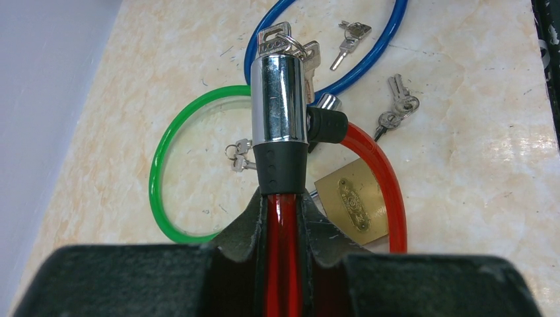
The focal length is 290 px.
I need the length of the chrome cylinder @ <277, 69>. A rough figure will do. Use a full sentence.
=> Tip to tip, the chrome cylinder @ <277, 69> measures about 4 cm.
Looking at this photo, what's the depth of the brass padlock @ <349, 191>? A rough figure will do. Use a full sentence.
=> Judging by eye, the brass padlock @ <349, 191> is 24 cm from the camera.
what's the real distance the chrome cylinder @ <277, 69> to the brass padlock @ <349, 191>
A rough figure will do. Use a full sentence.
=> The 3D distance between the chrome cylinder @ <277, 69> and the brass padlock @ <349, 191> comes to 15 cm.
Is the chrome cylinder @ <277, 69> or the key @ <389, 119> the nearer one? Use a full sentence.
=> In the depth comparison of the chrome cylinder @ <277, 69> and the key @ <389, 119>, the closer one is the chrome cylinder.
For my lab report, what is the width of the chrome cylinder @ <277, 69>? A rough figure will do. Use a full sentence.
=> The breadth of the chrome cylinder @ <277, 69> is about 2 cm.
